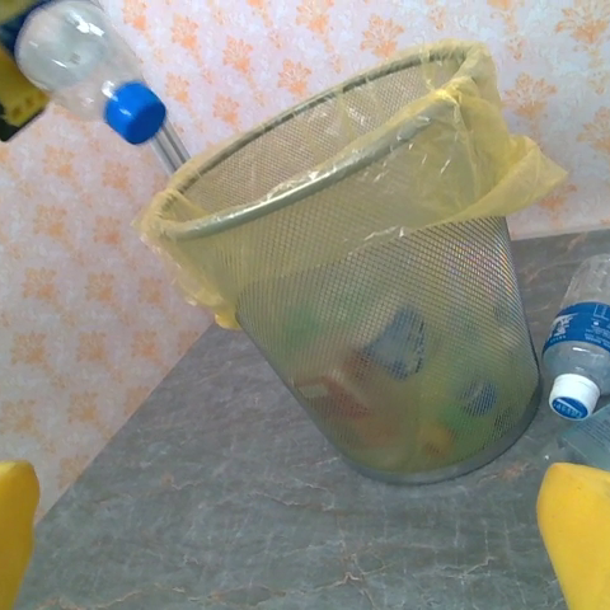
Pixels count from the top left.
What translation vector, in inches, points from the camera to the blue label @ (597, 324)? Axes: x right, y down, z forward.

(9.5, 0.7, 15.1)

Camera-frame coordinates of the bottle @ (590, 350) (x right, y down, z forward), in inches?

(9.0, 1.5, 14.8)

